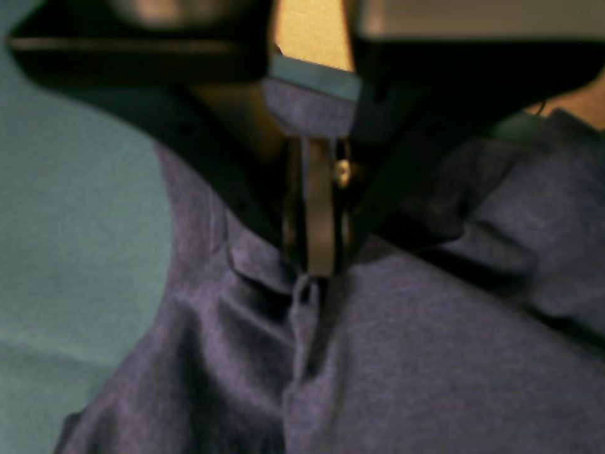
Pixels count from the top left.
- further back: point (70,389) or point (155,424): point (70,389)
- point (582,244) vs point (242,430) depth delta: 28 millimetres
- point (280,95) z distance from camera: 179 millimetres
- point (155,424)–point (70,389) distance: 65 millimetres
- camera range to point (510,128): 181 millimetres
